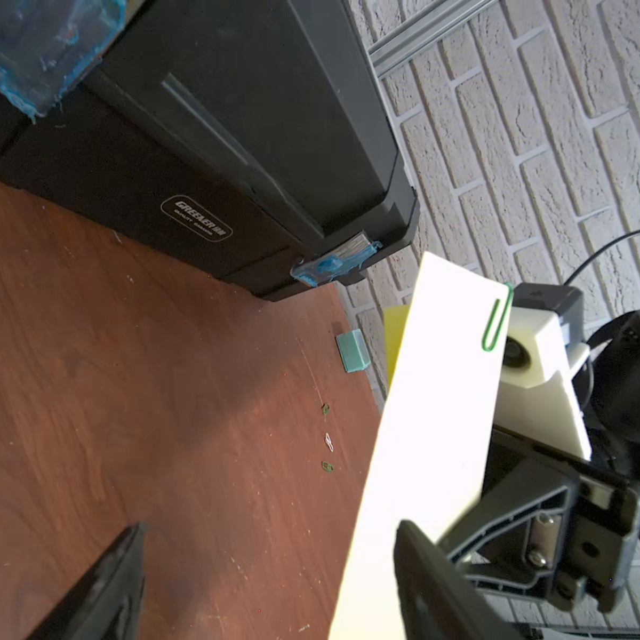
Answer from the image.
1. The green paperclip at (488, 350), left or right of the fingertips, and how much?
8.9 cm right
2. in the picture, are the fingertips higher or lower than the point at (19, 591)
higher
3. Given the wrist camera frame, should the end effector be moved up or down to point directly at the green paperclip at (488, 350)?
up
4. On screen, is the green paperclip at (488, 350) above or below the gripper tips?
above
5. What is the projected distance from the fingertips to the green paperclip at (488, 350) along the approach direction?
6.6 cm
